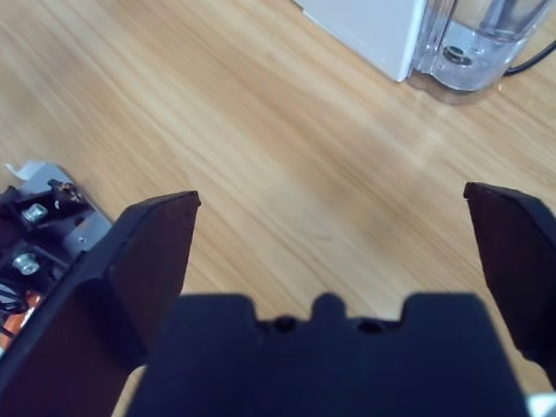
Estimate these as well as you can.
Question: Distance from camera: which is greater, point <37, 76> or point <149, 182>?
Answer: point <37, 76>

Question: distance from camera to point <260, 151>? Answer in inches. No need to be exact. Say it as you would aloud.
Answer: thirteen inches

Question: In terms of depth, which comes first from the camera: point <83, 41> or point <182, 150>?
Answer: point <182, 150>

